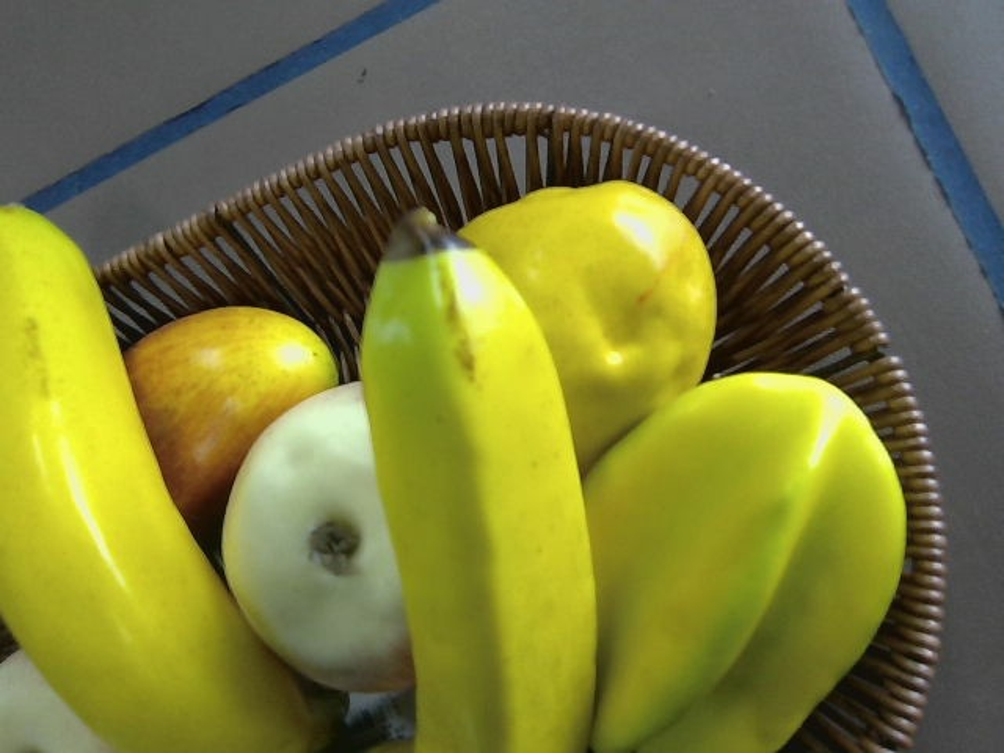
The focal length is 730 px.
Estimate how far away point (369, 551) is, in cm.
16.2
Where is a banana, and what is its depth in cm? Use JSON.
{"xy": [468, 419], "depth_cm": 12.5}
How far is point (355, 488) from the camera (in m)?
0.164
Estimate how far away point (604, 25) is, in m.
0.245
